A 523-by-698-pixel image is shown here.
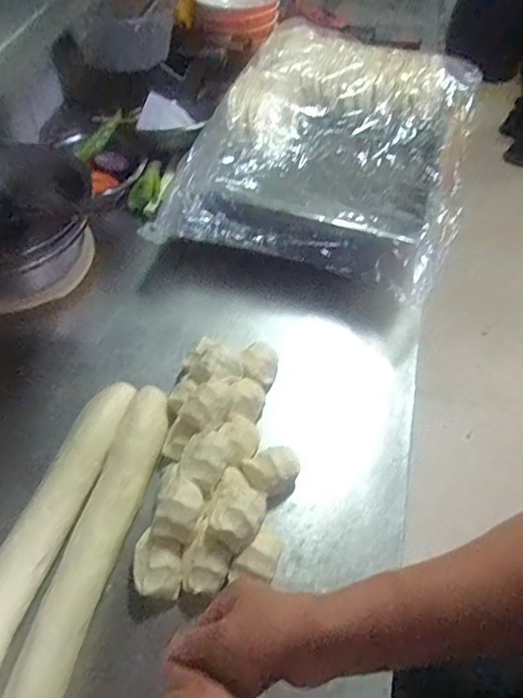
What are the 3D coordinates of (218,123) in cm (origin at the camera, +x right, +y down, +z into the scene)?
(-7.0, -36.8, 87.7)

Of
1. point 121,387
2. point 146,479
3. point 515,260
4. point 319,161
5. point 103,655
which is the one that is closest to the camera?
point 103,655

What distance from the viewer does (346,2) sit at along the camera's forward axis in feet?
4.834

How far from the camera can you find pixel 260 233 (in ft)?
2.573

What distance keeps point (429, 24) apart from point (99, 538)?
1557 millimetres

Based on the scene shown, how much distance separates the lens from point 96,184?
0.881 metres

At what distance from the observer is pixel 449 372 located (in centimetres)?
202.7

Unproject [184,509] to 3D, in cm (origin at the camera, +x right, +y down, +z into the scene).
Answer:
(-8.1, 16.9, 57.0)

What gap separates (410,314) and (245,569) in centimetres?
42.7

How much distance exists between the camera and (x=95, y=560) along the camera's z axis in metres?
0.579

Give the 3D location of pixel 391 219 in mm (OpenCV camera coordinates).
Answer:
(189, -188, 783)

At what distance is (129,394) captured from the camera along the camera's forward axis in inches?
27.83

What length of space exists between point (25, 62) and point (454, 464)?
1966 mm

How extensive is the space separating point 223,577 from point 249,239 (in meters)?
0.459

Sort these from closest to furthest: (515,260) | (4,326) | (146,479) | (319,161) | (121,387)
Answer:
(146,479) < (121,387) < (4,326) < (319,161) < (515,260)

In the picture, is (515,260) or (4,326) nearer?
(4,326)

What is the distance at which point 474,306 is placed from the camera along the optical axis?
1.906 metres

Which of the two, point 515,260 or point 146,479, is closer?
point 146,479

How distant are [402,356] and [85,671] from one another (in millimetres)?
571

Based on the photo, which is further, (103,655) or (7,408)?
(7,408)

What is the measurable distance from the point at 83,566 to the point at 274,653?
27.2 centimetres

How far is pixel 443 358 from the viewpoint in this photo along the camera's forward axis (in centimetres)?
199.0

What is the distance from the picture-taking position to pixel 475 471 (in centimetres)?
215.9
